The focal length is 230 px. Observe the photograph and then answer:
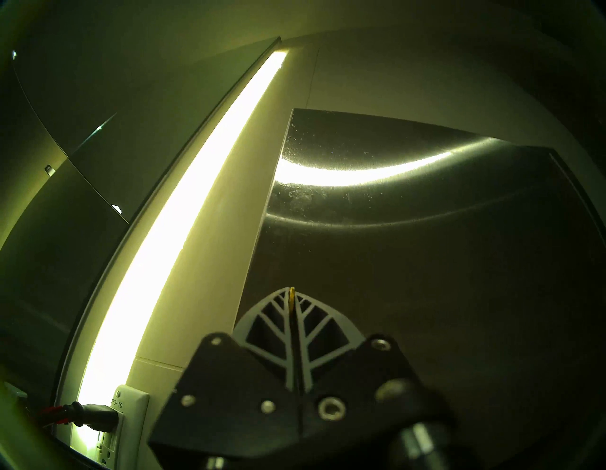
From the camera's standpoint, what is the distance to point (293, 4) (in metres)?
0.998

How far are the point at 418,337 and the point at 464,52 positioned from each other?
0.915 m

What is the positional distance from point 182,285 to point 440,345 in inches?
10.41

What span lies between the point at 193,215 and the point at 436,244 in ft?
1.039

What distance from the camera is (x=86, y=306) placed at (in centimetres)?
19.6

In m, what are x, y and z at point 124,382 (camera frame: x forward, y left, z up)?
(0.197, 0.181, -0.155)

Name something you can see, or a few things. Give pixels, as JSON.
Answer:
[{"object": "key", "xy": [291, 297]}]

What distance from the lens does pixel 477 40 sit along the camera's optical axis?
689mm

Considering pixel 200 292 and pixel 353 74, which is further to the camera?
pixel 353 74

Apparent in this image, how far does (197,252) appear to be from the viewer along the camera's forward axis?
28.7 centimetres

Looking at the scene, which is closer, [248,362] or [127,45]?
[248,362]

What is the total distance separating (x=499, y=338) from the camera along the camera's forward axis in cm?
14.9

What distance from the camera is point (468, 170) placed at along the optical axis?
9.91 inches

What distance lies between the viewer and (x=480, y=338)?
0.503 feet

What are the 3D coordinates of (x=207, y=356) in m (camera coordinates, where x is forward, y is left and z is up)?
(0.069, 0.029, -0.039)

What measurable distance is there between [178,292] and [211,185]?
0.190 m

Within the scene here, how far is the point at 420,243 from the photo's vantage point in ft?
0.685

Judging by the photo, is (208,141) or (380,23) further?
(380,23)
